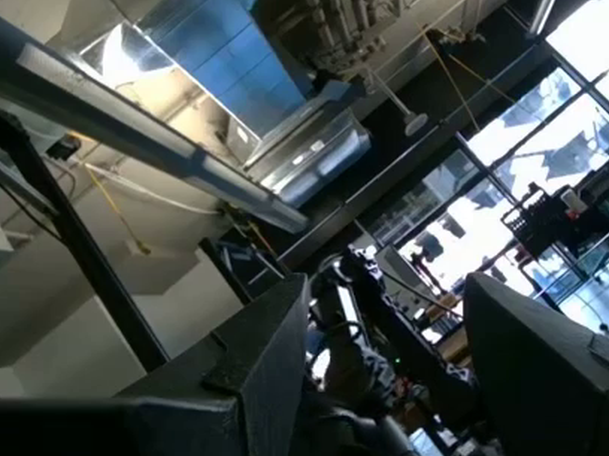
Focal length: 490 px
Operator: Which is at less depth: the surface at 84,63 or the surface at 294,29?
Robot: The surface at 84,63
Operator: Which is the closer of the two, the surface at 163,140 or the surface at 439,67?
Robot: The surface at 163,140
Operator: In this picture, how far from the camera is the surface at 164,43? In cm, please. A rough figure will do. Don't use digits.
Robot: Two hundred thirty centimetres
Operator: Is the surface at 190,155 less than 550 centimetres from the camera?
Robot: Yes
